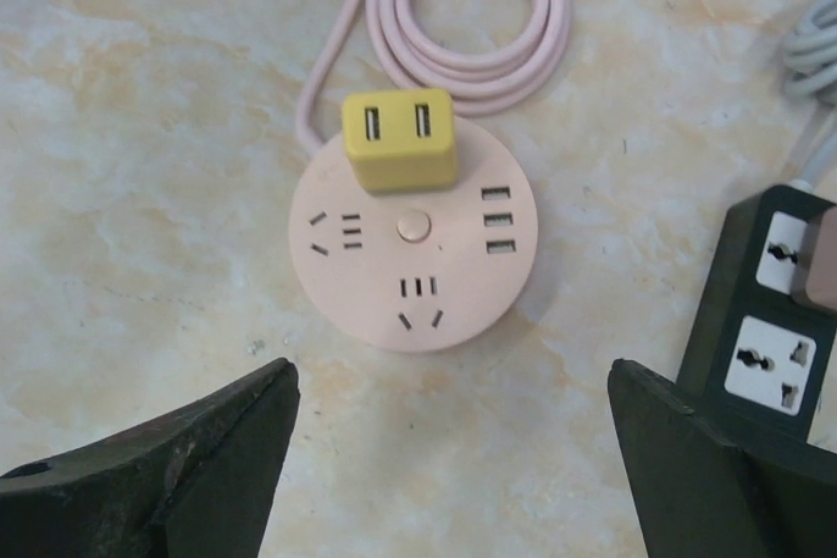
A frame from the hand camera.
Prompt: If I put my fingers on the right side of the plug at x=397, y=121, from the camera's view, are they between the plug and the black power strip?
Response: Yes.

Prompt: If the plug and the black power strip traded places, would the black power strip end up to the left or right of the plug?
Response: Left.

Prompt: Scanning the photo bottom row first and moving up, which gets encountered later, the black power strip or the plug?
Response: The plug.

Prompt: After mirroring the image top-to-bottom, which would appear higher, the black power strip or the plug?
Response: The black power strip.

